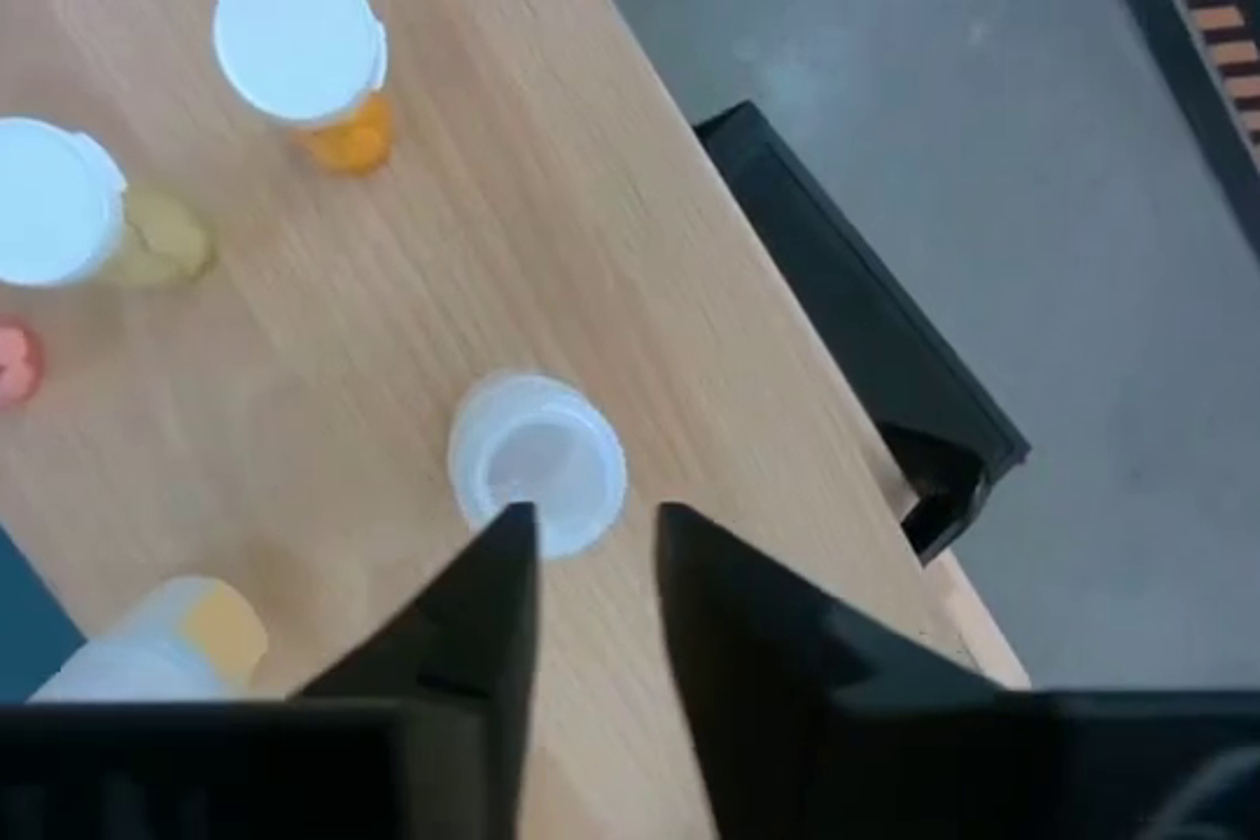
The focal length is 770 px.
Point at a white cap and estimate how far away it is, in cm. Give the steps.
Location: (29, 183)
Edge pixels: (30, 120), (30, 285)
Span in the image = 285 - 120 = 165 px
Physical span ≈ 2.6 cm
Distance from the camera = focal length * physical span / span in the image = 770 * 2.6 / 165 = 12.1 cm
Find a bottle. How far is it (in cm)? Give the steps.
Location: (299, 50)
Edge pixels: (234, 87), (381, 87)
Span in the image = 381 - 234 = 147 px
Physical span ≈ 2.4 cm
Distance from the camera = focal length * physical span / span in the image = 770 * 2.4 / 147 = 12.6 cm
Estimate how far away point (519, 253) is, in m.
0.19
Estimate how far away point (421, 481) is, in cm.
19.6
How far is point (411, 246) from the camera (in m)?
0.19
